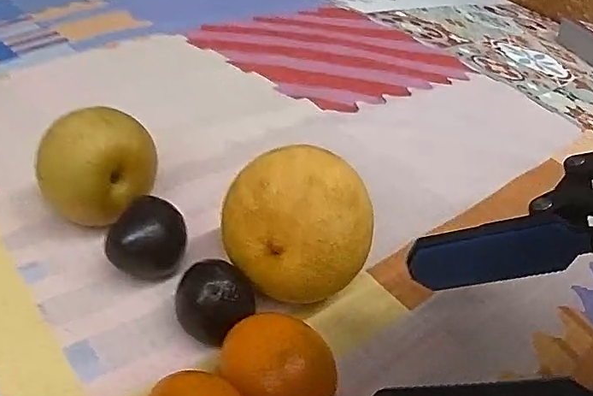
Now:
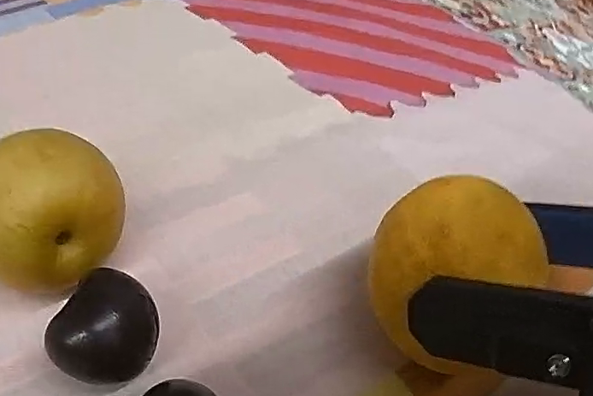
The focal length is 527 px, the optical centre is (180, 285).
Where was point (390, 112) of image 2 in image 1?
[355, 109]
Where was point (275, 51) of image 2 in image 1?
[262, 70]
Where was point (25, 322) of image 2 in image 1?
[84, 246]
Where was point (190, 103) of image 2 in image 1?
[196, 107]
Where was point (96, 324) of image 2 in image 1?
[147, 227]
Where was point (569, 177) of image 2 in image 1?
[511, 149]
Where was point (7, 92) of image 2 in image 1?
[48, 104]
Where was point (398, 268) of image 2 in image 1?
moved
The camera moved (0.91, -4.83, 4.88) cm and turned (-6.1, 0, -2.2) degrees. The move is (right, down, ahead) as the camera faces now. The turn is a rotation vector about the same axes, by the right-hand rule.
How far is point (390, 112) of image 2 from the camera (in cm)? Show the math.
In image 1: (355, 109)
Lens distortion: too large to triangulate
Depth by eye ≈ 22.6 cm
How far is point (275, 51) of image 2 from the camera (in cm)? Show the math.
In image 1: (262, 70)
Lens distortion: too large to triangulate
Depth by eye ≈ 25.8 cm
